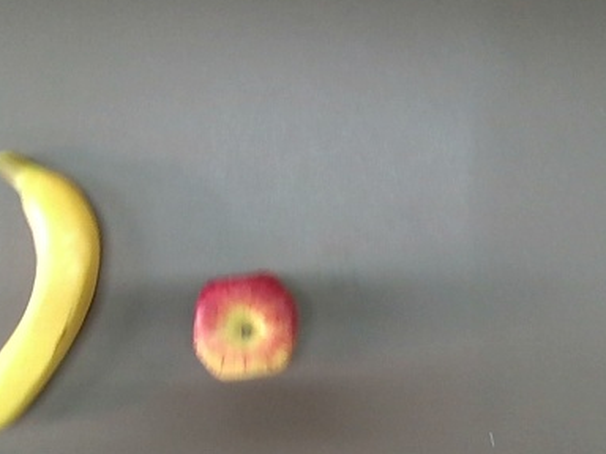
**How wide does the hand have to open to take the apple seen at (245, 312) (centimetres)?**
Around 6.6 centimetres

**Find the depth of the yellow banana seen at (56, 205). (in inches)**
Around 16.0 inches

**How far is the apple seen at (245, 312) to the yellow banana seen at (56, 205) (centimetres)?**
Around 14.9 centimetres

